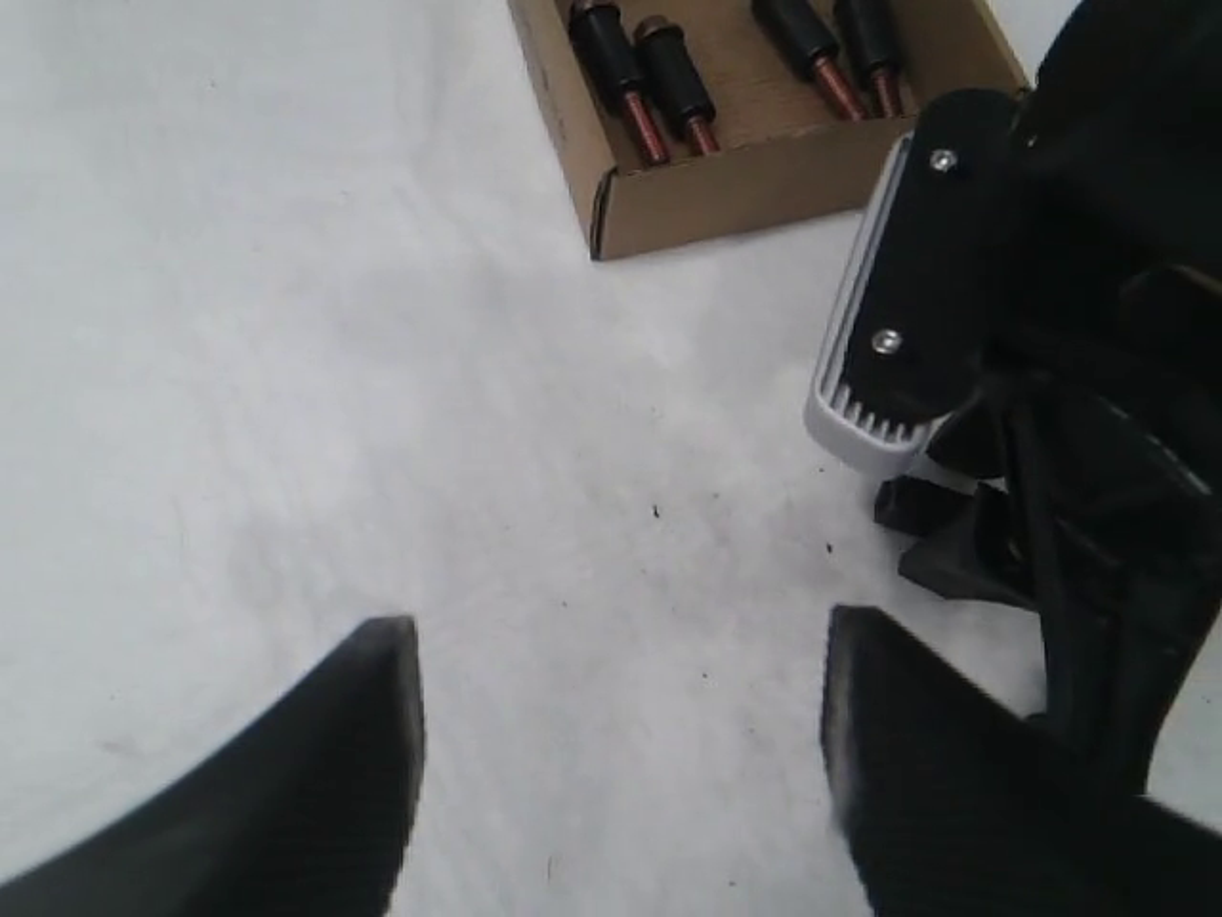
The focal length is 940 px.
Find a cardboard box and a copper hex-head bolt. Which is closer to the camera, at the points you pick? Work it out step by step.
Cardboard box: at (795, 163), depth ≈ 30.6 cm
Copper hex-head bolt: at (808, 46), depth ≈ 35.6 cm
Depths: 30.6 < 35.6
Closer: cardboard box
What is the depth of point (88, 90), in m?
0.341
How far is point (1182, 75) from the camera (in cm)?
13.2
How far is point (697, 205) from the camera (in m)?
0.311
